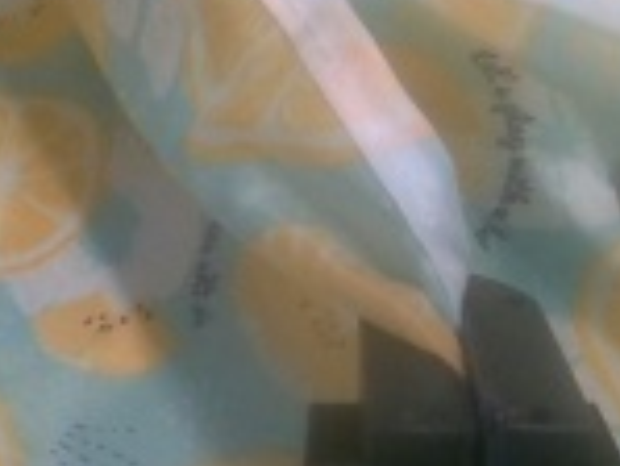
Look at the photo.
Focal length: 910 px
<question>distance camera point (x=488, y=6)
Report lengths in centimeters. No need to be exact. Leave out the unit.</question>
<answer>16</answer>
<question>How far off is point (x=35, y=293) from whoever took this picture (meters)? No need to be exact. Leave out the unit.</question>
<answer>0.18</answer>
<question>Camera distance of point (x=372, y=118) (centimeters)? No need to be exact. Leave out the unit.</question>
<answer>12</answer>
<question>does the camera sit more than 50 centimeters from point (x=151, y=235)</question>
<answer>Nope</answer>
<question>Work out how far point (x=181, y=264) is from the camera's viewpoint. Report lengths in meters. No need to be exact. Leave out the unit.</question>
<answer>0.18</answer>
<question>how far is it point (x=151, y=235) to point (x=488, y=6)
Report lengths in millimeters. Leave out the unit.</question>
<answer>78</answer>
